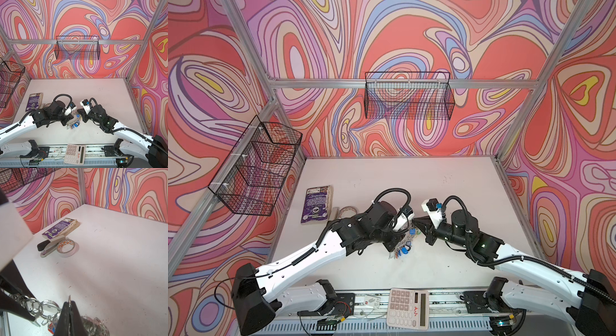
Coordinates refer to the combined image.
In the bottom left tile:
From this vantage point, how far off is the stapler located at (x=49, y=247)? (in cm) Around 43.7 cm.
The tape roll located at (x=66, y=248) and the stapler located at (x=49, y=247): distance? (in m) Around 0.084 m.
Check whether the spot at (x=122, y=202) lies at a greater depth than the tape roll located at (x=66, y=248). Yes.
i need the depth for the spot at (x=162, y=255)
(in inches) Around 15.0 in.
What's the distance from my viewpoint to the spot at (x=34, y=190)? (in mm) Around 533 mm.
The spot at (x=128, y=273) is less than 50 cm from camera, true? Yes.
